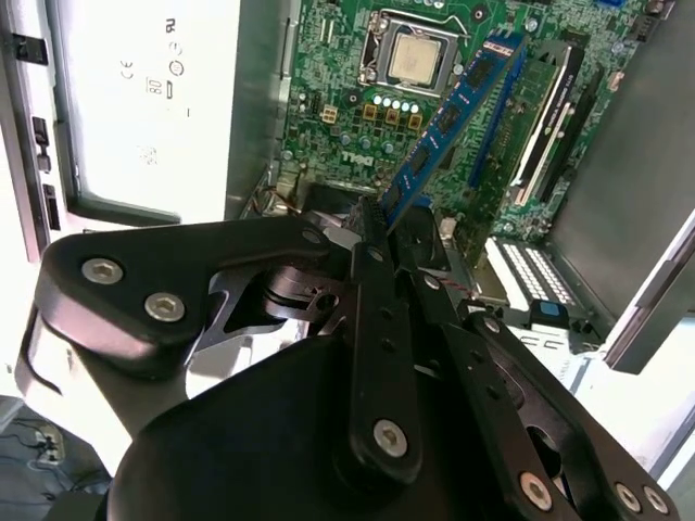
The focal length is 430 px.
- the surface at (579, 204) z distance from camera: 34.7 centimetres
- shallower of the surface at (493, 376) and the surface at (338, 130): the surface at (493, 376)
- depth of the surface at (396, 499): 6.4 centimetres
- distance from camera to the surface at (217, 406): 6.7 centimetres
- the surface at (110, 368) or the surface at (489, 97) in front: the surface at (110, 368)
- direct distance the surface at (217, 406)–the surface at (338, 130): 30.1 centimetres
